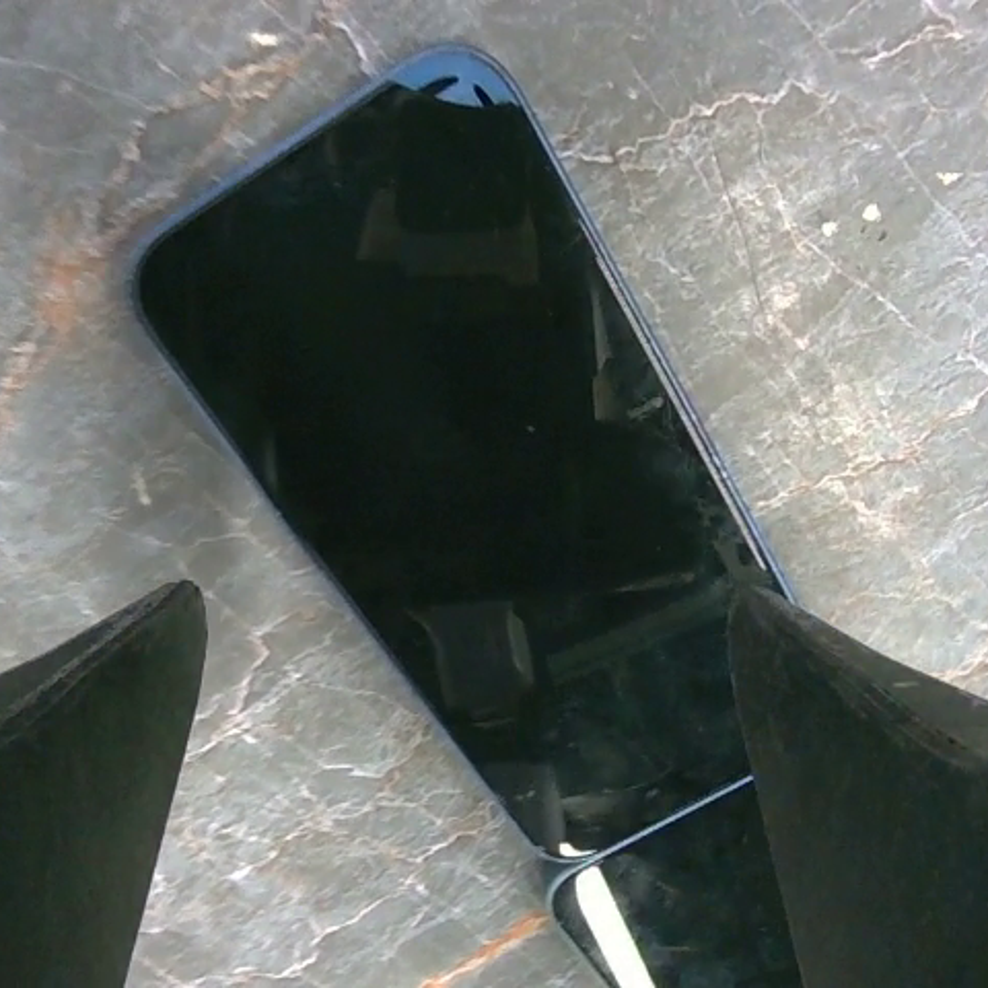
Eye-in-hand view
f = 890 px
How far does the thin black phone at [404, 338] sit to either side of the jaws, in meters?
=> left 0.011 meters
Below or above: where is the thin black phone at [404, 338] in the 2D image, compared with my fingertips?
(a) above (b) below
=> (a)
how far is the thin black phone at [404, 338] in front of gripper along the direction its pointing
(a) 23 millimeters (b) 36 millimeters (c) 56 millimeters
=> (b)
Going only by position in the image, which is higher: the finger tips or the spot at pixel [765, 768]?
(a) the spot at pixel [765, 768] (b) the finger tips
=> (b)
